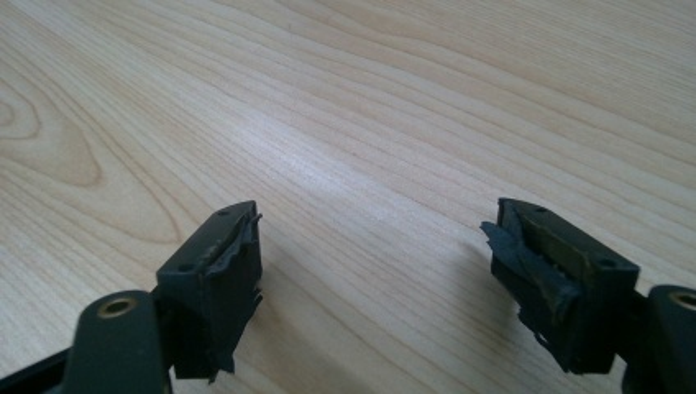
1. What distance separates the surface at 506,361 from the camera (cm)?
9.5 centimeters.
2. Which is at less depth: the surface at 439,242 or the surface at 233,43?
The surface at 439,242.
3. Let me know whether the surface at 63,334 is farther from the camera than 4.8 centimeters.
Yes.
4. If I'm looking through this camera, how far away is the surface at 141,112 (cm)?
13.8 centimeters.
